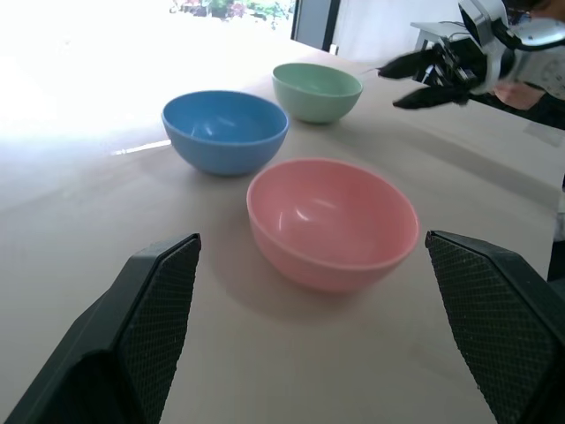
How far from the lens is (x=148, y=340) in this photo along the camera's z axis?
0.218ft

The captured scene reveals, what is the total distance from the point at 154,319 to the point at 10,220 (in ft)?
0.955

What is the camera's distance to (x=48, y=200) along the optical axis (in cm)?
30.5

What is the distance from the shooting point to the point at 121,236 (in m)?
0.283

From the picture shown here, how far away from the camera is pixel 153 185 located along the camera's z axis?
339 millimetres

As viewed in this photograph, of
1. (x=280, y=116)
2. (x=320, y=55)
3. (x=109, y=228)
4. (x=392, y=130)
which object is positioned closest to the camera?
(x=109, y=228)

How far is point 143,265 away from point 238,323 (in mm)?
170

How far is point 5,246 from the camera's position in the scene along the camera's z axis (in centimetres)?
26.1

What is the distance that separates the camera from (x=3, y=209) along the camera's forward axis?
290mm

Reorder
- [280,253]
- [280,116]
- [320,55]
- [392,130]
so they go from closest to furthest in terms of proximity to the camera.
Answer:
[280,253] → [280,116] → [392,130] → [320,55]

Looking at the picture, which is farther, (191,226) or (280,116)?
(280,116)

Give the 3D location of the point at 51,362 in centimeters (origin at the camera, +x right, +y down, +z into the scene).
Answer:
(-3.8, 2.5, 5.7)

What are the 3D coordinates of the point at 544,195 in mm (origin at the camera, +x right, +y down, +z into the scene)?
(320, -22, 421)

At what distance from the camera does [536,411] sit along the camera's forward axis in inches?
2.41

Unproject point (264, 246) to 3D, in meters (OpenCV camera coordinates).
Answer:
(-0.013, 0.023, 0.245)

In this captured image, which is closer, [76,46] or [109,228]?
[109,228]

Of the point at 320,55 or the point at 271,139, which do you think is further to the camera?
the point at 320,55

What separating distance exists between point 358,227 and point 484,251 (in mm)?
231

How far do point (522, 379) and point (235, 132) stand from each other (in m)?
0.374

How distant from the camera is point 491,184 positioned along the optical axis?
1.399 ft

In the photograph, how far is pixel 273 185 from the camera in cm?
31.1

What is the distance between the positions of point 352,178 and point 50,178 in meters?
0.284

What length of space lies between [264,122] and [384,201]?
171 mm
